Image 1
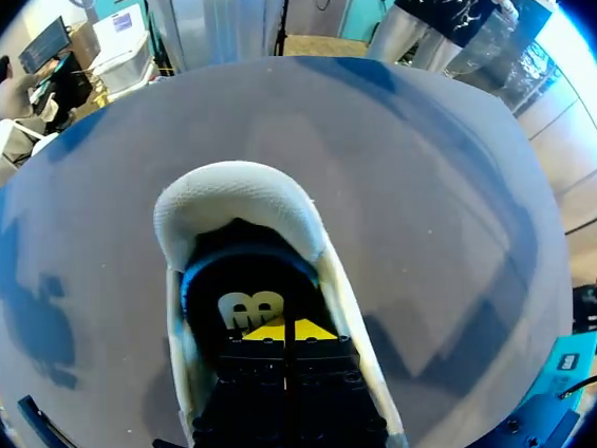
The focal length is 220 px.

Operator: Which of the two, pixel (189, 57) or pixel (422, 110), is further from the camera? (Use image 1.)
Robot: pixel (189, 57)
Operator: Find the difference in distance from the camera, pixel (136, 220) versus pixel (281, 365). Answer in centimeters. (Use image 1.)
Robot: approximately 8.8 cm
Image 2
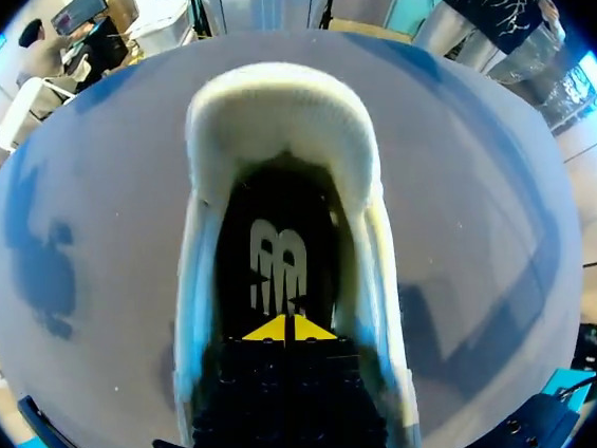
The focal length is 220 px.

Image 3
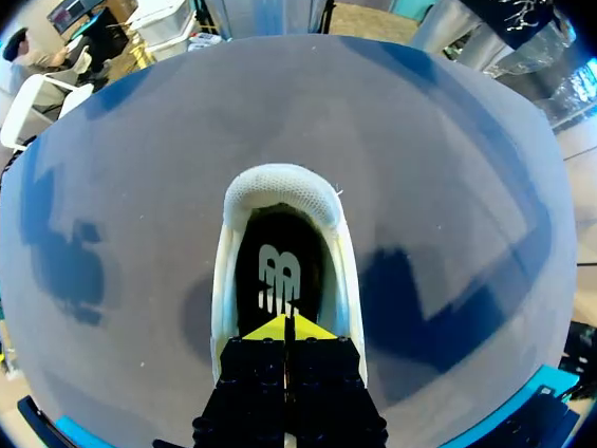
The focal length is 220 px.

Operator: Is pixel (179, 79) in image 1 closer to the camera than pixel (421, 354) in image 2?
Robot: nope
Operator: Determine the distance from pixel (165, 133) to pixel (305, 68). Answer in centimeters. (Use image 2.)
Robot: approximately 15.4 cm
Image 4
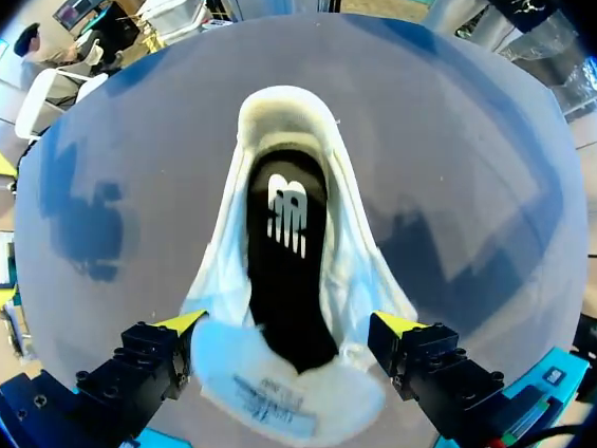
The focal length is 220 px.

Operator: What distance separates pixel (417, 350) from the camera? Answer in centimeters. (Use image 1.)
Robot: approximately 15.4 cm
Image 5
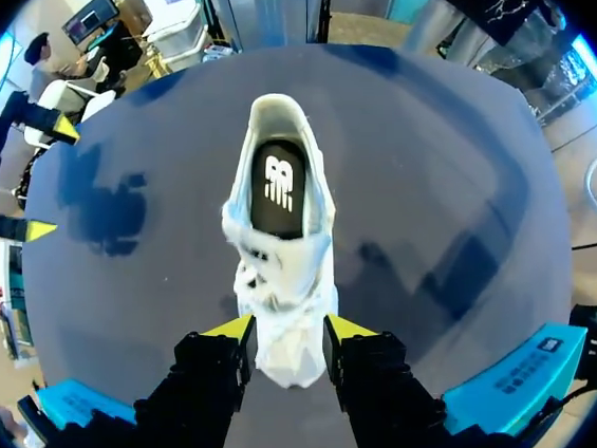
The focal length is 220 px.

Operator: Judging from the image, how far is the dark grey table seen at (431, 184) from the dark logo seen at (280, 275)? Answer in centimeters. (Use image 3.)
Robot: approximately 18.5 cm
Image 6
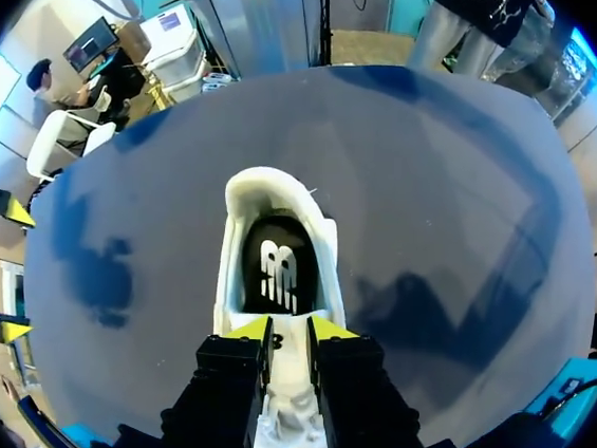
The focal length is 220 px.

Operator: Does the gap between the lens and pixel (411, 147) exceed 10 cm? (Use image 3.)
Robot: yep
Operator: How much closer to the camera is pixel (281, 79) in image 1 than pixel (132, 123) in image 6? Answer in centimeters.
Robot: 116.0 cm
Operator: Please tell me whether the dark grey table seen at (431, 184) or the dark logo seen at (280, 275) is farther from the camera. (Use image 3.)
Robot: the dark grey table
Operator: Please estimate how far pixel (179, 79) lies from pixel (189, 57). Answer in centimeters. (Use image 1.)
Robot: approximately 37.3 cm
